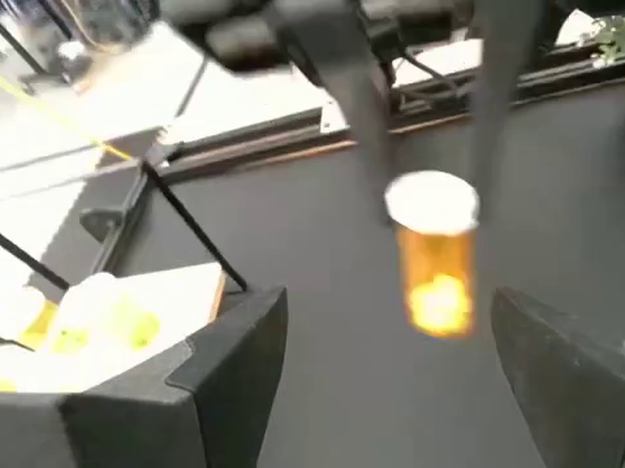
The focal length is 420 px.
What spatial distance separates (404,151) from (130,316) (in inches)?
13.76

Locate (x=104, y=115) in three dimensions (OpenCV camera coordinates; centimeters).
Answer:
(-152.6, -88.3, 328.1)

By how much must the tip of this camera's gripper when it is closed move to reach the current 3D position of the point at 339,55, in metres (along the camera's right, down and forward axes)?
(-0.012, -0.082, 0.037)

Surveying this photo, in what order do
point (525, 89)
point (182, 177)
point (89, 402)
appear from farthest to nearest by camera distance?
point (182, 177)
point (525, 89)
point (89, 402)

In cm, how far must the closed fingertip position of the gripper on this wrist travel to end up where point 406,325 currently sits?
27.5

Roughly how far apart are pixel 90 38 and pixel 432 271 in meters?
4.846

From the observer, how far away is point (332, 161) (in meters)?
0.552

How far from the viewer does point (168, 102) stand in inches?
119.06

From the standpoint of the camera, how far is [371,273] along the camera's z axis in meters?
0.418

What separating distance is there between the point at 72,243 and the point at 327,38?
0.627 m

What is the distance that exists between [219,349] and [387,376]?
300mm

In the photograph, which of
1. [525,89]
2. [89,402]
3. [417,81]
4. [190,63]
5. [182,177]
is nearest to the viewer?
[89,402]

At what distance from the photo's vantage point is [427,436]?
0.306 metres

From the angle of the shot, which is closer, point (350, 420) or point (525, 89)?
point (350, 420)

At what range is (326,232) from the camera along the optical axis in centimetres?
47.8

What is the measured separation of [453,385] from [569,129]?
12.40 inches

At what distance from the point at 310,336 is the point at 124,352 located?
0.173 metres

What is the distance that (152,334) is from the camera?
40.9 cm

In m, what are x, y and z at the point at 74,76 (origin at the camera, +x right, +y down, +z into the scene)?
(-2.139, -1.435, 4.038)

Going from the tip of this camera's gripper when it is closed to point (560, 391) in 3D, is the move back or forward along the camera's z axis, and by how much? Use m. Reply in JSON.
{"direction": "back", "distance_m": 0.034}

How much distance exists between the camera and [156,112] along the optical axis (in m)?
2.976

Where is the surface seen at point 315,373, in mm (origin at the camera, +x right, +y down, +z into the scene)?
(4, 124, 374)

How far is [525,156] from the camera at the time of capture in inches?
17.26

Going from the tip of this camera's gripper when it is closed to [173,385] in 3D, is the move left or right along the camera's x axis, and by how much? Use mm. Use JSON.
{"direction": "left", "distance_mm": 41}

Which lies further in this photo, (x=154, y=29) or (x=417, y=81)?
(x=154, y=29)

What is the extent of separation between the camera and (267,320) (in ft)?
0.293

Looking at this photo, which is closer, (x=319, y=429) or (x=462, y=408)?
(x=462, y=408)
